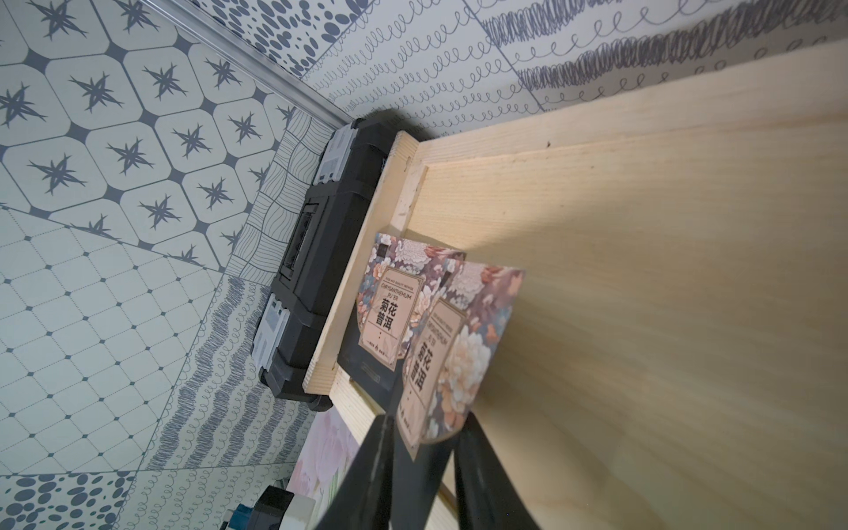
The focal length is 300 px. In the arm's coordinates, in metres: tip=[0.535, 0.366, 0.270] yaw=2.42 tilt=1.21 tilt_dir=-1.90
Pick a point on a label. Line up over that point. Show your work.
Label: at (393, 302)
Going straight down, the gripper lands at: (478, 435)
Error right in the image ~ -0.049 m
Error up in the image ~ 0.066 m
Image right, in the arm's axes = (cos(yaw), sin(yaw)) = (cos(2.42), sin(2.42)) = (-0.751, 0.661)
Image up, in the arm's axes = (-sin(yaw), cos(yaw)) = (-0.661, -0.751)
Move = error right * image right + error up * image up = -0.049 * (-0.751, 0.661) + 0.066 * (-0.661, -0.751) = (-0.007, -0.082) m
Goal = tip + move = (0.535, 0.366) + (-0.007, -0.082) = (0.528, 0.284) m
Distance to move = sqrt((-0.007)**2 + (-0.082)**2) = 0.082 m
Lined up to begin with (within 0.02 m)? 0.082 >= 0.02, so no
